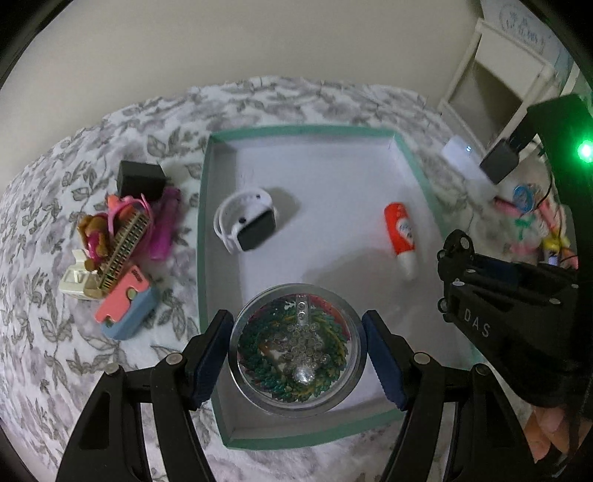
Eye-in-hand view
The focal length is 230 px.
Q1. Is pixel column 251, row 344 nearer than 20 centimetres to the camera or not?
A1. yes

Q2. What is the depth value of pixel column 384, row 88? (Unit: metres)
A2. 0.354

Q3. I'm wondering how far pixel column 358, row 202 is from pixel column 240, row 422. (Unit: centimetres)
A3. 23.3

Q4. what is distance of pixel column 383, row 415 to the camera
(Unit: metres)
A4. 0.139

